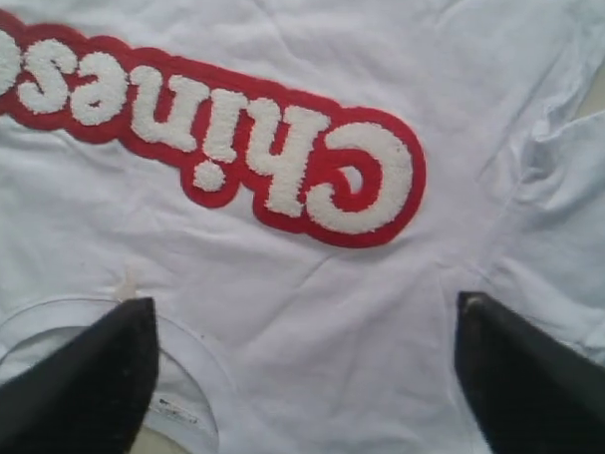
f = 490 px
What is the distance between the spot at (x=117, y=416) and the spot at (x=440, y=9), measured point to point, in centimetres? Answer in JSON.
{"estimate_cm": 27}
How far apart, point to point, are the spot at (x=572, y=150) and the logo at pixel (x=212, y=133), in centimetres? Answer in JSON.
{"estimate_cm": 22}
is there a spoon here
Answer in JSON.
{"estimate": false}
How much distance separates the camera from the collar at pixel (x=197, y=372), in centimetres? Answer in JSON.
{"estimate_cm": 33}
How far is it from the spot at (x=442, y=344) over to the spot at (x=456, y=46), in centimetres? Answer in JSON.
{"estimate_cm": 18}
